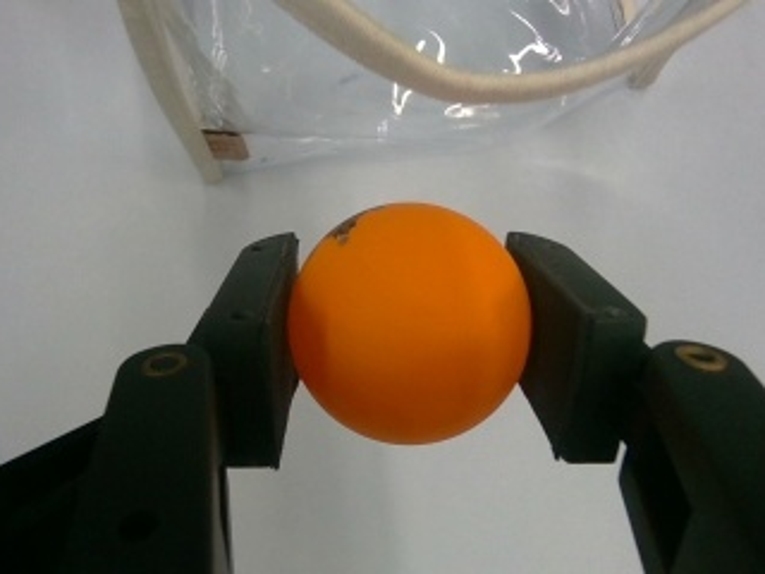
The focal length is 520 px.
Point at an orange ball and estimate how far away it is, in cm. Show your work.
Position in the image: (409, 307)
Edges: (301, 270), (517, 378)
Apparent size = sqrt((517 - 301)^2 + (378 - 270)^2) = 241 px
Real size: about 4.2 cm
Depth = focal length * real size / apparent size = 520 * 4.2 / 241 = 9.1 cm
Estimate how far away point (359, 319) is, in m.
0.084
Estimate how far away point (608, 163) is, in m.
0.282
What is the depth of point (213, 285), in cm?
29.1
